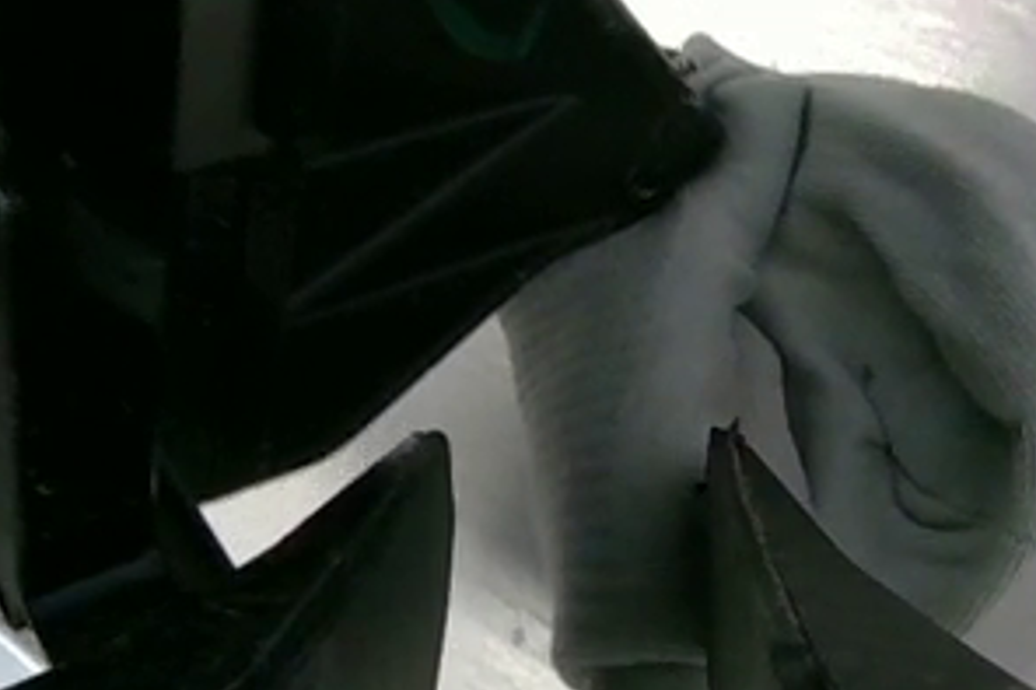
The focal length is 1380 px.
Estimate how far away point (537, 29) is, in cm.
13.5
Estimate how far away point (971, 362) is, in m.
0.157
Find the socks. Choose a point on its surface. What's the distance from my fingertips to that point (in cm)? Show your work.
Where the fingertips would meet: at (570, 475), depth ≈ 14.9 cm
Socks: at (904, 345), depth ≈ 16.6 cm
Ahead = object depth − fingertip depth = 16.6 − 14.9 = 1.7 cm
Right of the fingertips ≈ 4.0 cm
Down from the fingertips ≈ -1.4 cm
Distance = √(ahead² + right² + down²) = √(1.7² + 4.0² + (-1.4)²) = 4.6 cm
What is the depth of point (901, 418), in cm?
16.5
